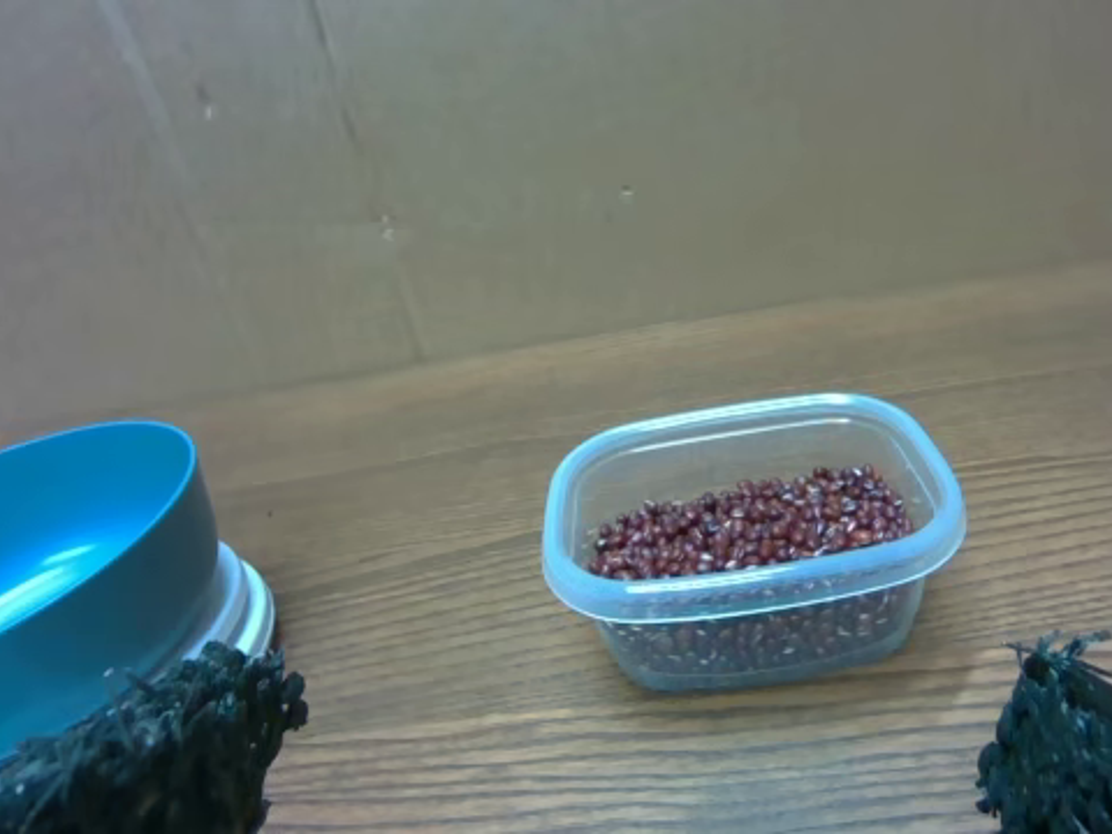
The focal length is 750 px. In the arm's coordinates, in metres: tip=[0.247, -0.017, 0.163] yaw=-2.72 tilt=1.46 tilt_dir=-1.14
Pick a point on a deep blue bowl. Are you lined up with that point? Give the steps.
Deep blue bowl: at (66, 529)
Going straight down, the gripper lands: below the picture
Error right in the picture ≈ -0.312 m
Error up in the picture ≈ 0.225 m
Picture right, in the arm's axes = (cos(yaw), sin(yaw)) = (cos(-2.72), sin(-2.72)) = (-0.912, -0.409)
Picture up, in the arm's axes = (-sin(yaw), cos(yaw)) = (0.409, -0.912)
Move = error right * picture right + error up * picture up = -0.312 * (-0.912, -0.409) + 0.225 * (0.409, -0.912) = (0.377, -0.078) m
Goal = tip + move = (0.247, -0.017) + (0.377, -0.078) = (0.624, -0.095) m
Distance to move = sqrt(0.377^2 + (-0.078)^2) = 0.385 m
Lined up (within 0.02 m)? 0.385 >= 0.02, so no
